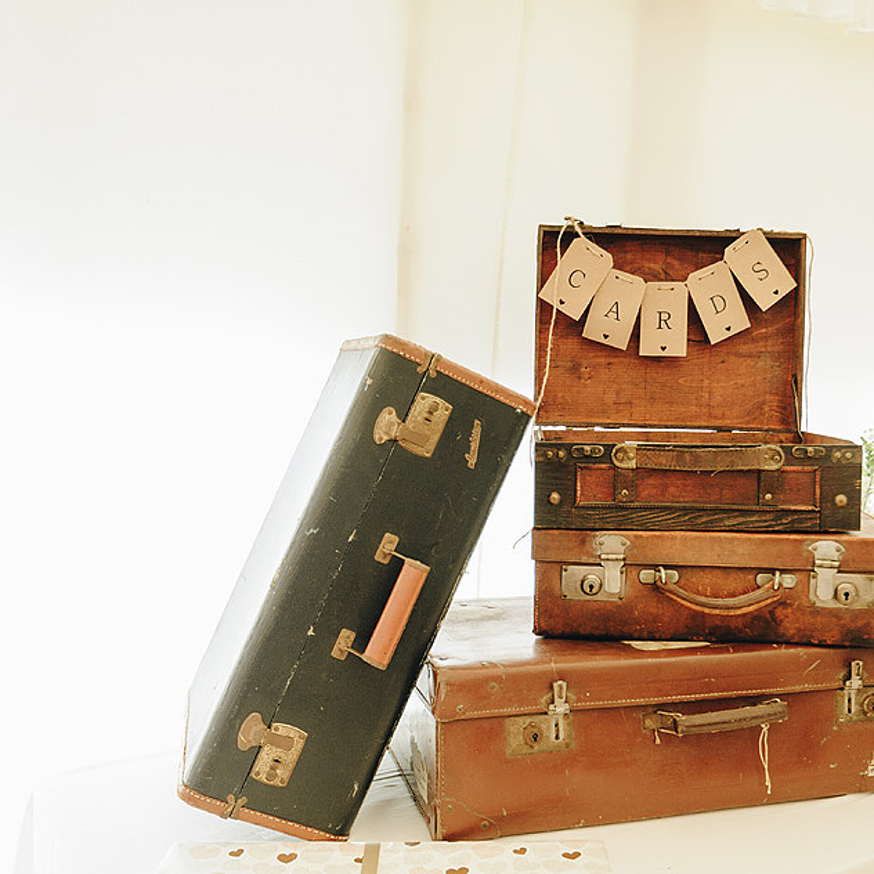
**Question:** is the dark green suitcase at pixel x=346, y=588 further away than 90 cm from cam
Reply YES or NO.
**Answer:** YES.

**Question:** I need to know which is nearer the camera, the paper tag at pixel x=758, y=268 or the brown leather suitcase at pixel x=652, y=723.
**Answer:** The brown leather suitcase, by the look of it.

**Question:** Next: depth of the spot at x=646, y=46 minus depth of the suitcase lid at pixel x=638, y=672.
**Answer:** Roughly 93 cm.

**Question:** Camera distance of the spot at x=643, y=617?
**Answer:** I'd estimate 151 cm.

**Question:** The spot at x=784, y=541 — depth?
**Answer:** Roughly 150 cm from the viewpoint.

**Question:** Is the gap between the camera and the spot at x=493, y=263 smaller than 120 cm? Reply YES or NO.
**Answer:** NO.

